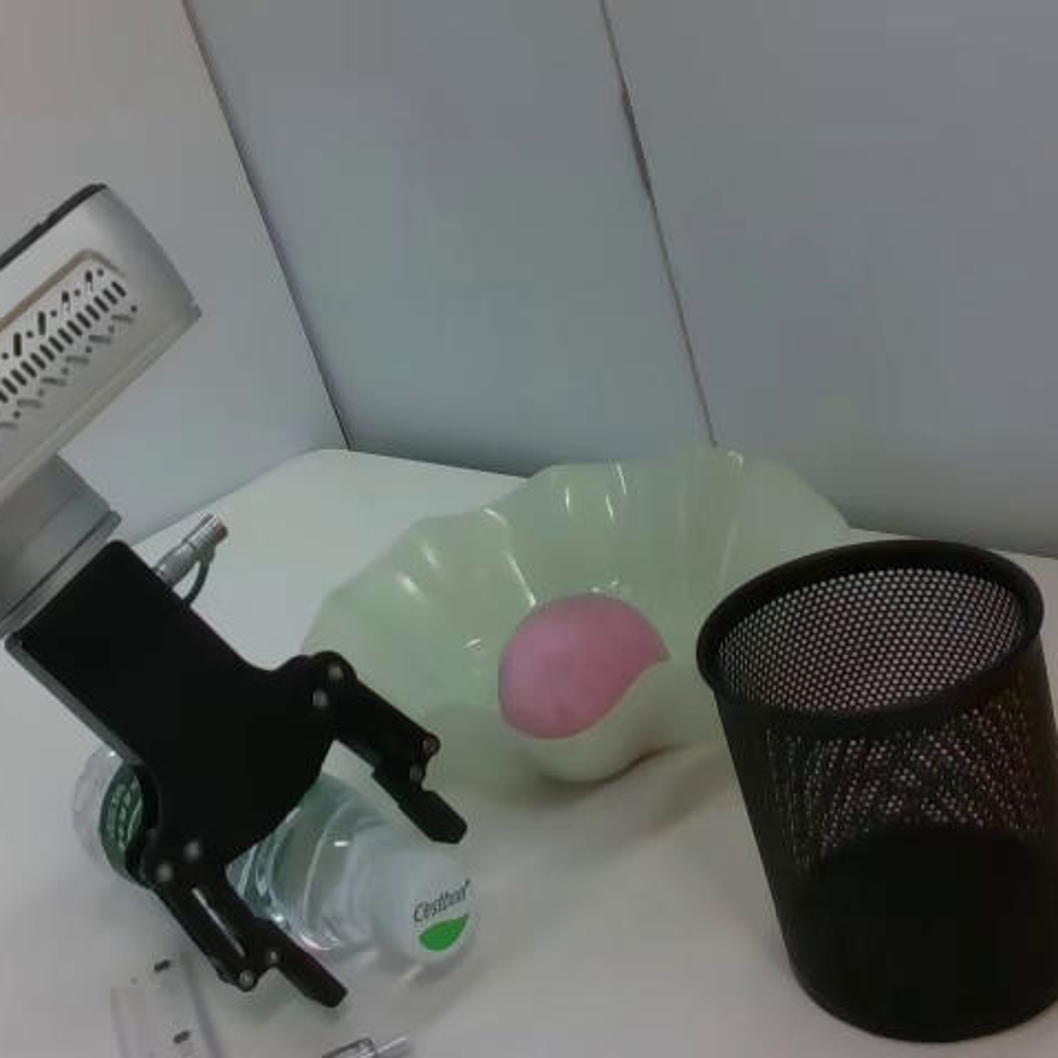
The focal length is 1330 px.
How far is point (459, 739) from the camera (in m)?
0.489
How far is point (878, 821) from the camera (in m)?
0.321
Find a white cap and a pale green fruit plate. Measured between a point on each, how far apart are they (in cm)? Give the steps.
White cap: pixel (424, 891), depth ≈ 40.2 cm
Pale green fruit plate: pixel (664, 534), depth ≈ 60.2 cm
Gap in the image plane ≈ 15.4 cm
Depth gap = 60.2 − 40.2 = 20.0 cm
Total distance = √(gap in the image plane² + depth gap²) = √(15.4² + 20.0²) = 25.2 cm
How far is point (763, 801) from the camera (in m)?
0.340
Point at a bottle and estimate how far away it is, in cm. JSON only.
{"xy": [351, 882], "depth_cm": 42.1}
